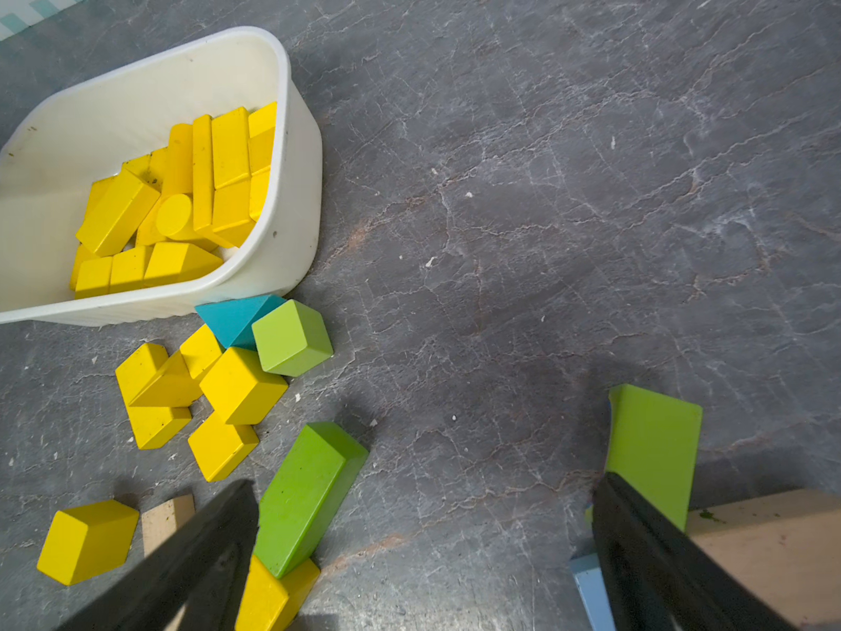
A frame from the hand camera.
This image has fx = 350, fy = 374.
### Compared with the right side of the image, does the left side show less or more of the blue block at [230, 316]?
more

### Was the camera aimed too far right to have the white plastic tub at [100, 123] centred?
yes

### If the gripper is at the image centre, which way, left or right, must it move in the image to reach the white plastic tub at [100, 123]?
left

### Moving sideways at a steady speed, the blue block at [230, 316] would exit the picture slowest by heading which way, right or left?
right

